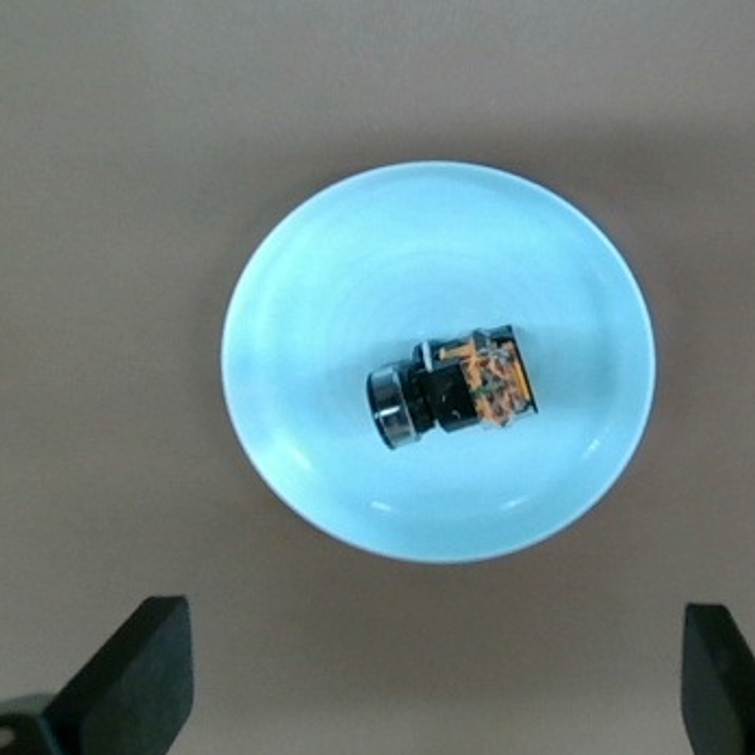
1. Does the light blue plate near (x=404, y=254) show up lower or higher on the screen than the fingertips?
The light blue plate near (x=404, y=254) is higher in the picture.
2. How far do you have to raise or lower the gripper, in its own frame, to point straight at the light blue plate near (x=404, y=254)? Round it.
Shift 6 centimetres up.
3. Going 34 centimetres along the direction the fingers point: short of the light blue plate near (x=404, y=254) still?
no
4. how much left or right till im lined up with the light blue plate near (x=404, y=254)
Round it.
Estimate: 3 centimetres left.
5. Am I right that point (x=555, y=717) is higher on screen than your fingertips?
No.
